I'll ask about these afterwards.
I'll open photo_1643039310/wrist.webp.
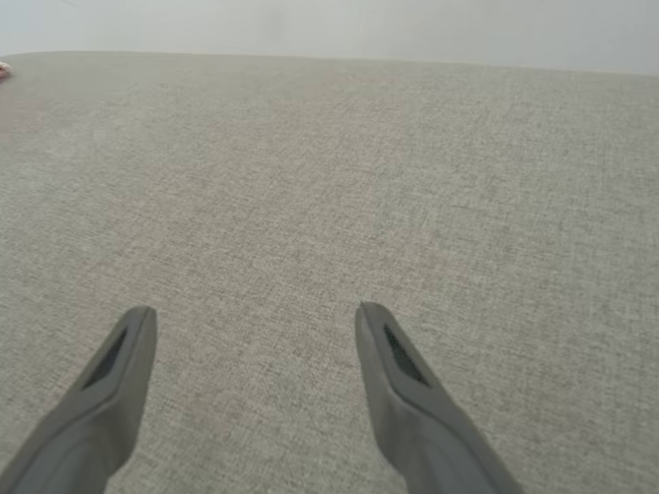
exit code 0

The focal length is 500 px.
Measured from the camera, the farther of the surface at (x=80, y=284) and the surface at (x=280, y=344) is the surface at (x=80, y=284).
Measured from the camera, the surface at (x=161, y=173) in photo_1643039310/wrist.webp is 22.2 cm away.
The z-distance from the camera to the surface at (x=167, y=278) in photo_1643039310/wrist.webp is 16.8 cm.
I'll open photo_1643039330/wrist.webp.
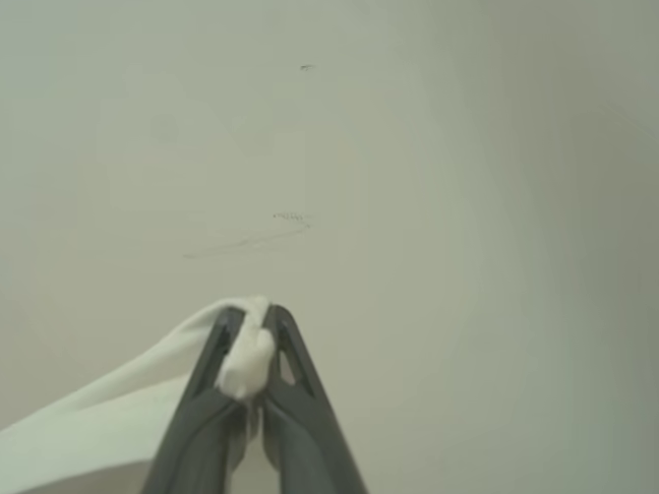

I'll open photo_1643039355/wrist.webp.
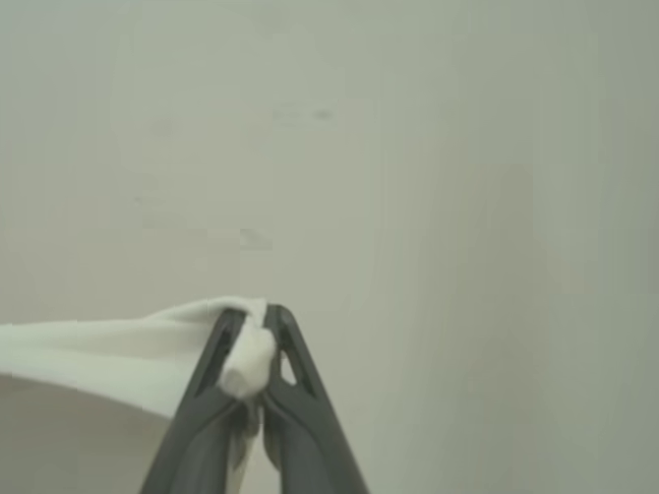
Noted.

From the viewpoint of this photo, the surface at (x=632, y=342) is 46.0 cm away.
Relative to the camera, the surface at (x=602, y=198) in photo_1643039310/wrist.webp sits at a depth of 18.1 cm.
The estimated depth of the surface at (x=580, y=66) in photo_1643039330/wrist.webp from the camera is 40.4 cm.
